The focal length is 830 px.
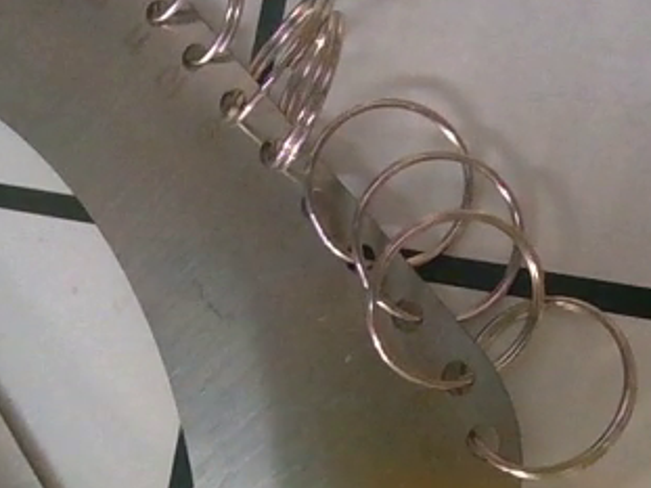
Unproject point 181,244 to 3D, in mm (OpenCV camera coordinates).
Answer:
(-21, 0, 125)

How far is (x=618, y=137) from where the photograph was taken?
0.351ft

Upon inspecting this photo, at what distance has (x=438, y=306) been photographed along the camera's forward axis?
110 mm

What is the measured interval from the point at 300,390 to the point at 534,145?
47mm

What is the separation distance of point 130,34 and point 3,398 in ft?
0.200

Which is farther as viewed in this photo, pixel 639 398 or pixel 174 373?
pixel 174 373

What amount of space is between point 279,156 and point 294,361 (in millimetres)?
30

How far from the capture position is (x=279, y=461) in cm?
11.6

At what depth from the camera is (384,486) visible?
11.0cm

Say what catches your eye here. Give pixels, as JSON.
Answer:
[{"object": "keyring", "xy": [315, 216]}]

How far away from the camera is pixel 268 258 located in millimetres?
119

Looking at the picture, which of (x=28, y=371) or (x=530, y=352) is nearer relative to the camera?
(x=530, y=352)

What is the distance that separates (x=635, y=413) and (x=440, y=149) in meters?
0.043

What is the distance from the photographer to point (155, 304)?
12.5 cm

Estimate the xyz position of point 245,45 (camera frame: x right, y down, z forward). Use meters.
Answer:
(-0.012, -0.030, 0.126)

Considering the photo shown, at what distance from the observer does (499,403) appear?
10.6cm

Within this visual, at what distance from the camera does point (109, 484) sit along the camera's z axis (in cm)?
12.5
